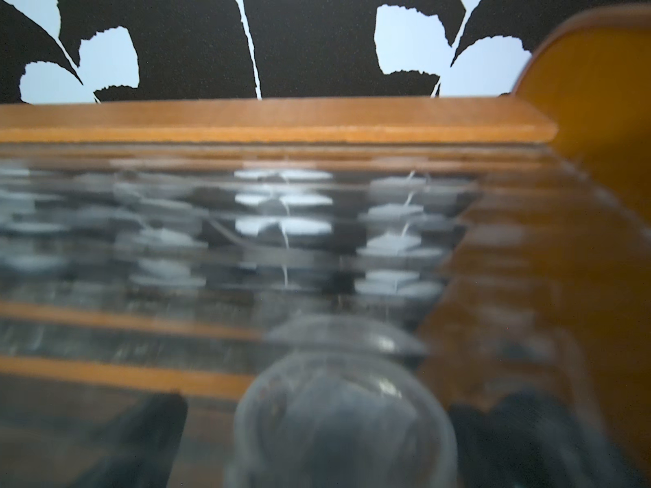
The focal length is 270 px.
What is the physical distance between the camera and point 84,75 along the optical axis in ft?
0.92

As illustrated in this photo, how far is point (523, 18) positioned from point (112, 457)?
37.3 cm

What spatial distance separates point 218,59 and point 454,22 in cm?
22.4

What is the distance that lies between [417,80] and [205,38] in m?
0.21

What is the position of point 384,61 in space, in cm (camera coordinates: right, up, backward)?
(5.6, 16.3, -27.0)

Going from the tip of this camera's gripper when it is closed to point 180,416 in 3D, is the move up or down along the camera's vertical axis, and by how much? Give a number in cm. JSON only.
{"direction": "down", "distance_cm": 3.4}

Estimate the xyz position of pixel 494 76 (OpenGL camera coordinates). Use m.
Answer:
(0.159, 0.148, -0.273)

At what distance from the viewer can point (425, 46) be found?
0.26 meters

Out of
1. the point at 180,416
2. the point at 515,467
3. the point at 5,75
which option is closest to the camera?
the point at 515,467

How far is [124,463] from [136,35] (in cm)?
34.1

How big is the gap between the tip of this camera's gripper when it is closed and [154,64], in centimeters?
33.7

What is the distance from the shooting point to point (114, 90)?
28.9cm

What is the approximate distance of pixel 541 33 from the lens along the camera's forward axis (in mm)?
257

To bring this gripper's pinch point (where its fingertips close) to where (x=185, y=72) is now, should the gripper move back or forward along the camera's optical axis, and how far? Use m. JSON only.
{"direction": "forward", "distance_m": 0.187}

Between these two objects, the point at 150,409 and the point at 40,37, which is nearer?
the point at 150,409

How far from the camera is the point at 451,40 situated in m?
0.26

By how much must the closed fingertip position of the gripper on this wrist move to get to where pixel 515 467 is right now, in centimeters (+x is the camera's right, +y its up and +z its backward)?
(4.9, 0.4, 2.9)

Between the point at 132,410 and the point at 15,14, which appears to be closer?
the point at 132,410

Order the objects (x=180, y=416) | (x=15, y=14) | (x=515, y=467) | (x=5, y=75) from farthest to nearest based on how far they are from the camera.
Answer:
(x=5, y=75), (x=15, y=14), (x=180, y=416), (x=515, y=467)

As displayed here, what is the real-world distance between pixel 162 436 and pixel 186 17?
32.1 cm

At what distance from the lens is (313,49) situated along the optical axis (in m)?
0.27

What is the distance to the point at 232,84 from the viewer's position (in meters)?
0.29

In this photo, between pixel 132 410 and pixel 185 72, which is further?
pixel 185 72

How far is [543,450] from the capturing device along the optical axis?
0.13 metres

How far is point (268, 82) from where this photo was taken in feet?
0.92

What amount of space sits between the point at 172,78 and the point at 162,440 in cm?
32.0

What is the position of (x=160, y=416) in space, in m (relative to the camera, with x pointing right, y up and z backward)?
(-0.050, -0.048, -0.078)
